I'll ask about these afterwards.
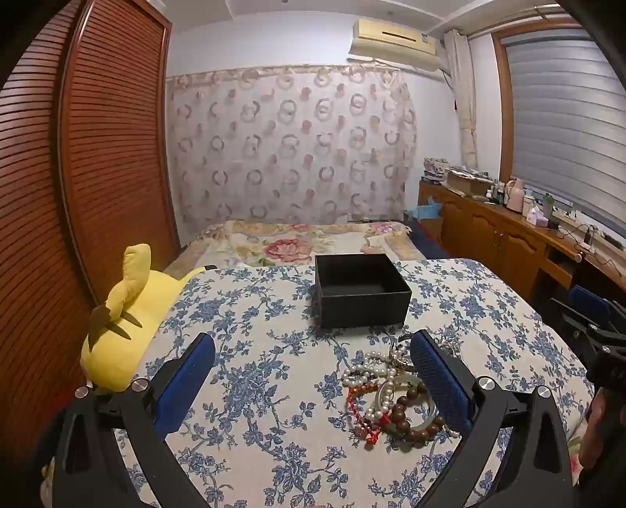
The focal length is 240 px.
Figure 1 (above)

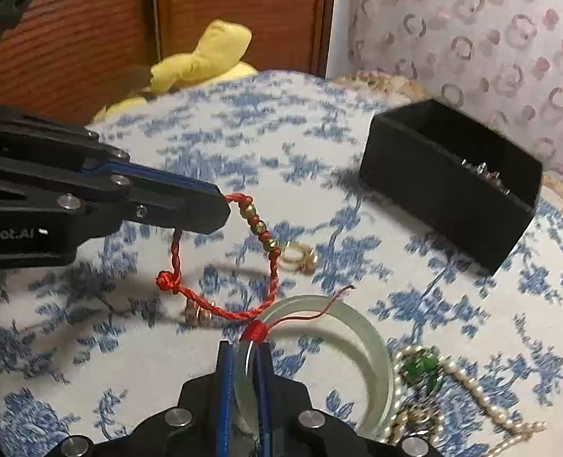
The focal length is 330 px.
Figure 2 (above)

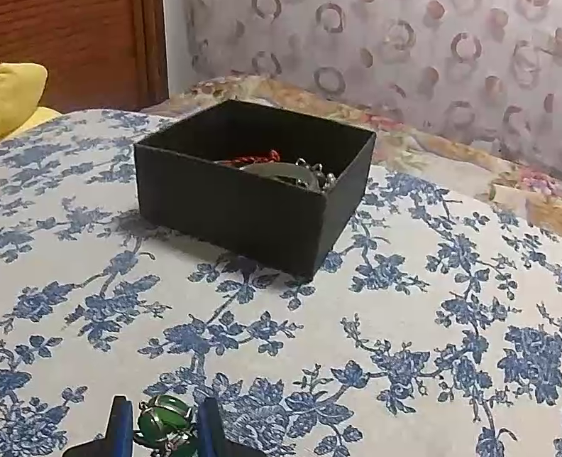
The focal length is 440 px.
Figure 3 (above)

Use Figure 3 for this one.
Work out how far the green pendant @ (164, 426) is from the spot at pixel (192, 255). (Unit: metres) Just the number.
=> 0.16
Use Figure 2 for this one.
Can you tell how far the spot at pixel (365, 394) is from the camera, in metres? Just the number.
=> 0.13
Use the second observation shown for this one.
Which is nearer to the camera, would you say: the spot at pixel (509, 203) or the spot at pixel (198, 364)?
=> spot at pixel (198, 364)
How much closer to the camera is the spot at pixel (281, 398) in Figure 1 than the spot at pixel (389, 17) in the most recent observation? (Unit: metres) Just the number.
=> 1.63
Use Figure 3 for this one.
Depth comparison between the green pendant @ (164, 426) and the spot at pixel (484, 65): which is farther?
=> spot at pixel (484, 65)
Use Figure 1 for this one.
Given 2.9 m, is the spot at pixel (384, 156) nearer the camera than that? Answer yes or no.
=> Yes
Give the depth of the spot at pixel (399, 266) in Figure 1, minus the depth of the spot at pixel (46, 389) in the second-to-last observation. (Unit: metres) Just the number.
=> 0.39
